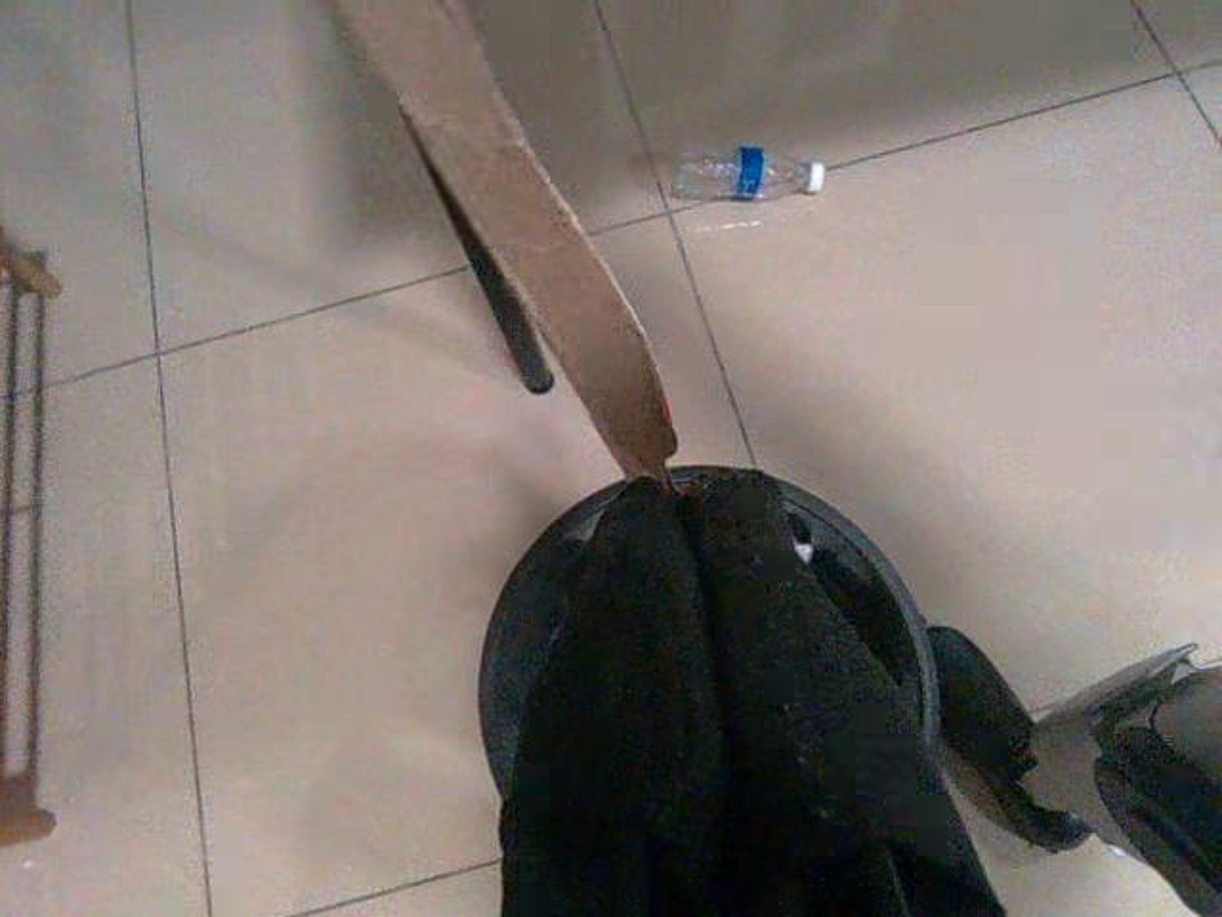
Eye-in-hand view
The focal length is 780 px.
Estimate the plastic bottle seen at (749, 172)'s real width, not how big it looks in the image. Roughly is fine.
about 2 inches
Roughly how long would you say the plastic bottle seen at (749, 172) is? Roughly is fine.
about 6 inches
the round black rubbish bin seen at (850, 564) vs the plastic bottle seen at (749, 172), which is further away
the plastic bottle
